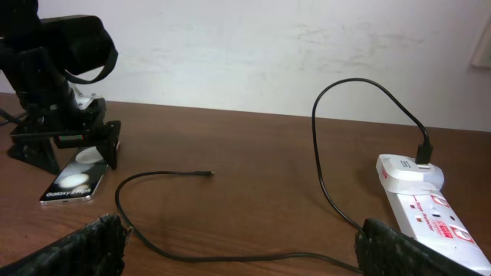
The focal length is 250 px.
Suppose someone exchanges the positions of the white adapter at pixel 428,221 and the phone at pixel 74,186; where would the phone at pixel 74,186 sit relative to the white adapter at pixel 428,221 in the photo, left or right? right
If the box drawn around the phone at pixel 74,186 is expanded until it covers the white adapter at pixel 428,221 too, which vertical edge of the box stays where it was, the right or left one? left
